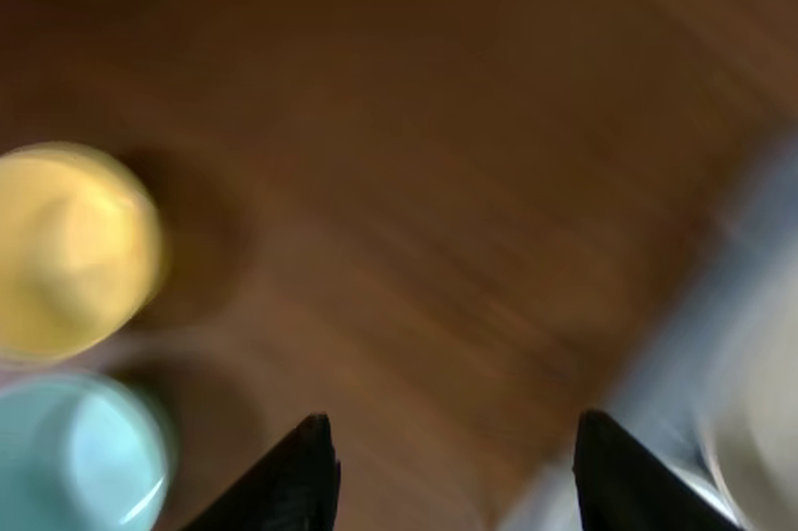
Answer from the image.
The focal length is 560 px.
**How far sideways, vertically and forward or back is the blue bowl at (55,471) from the tool tip, in mm? Leave out the unit. Positive means right and down and forward.**
-259, 212, 179

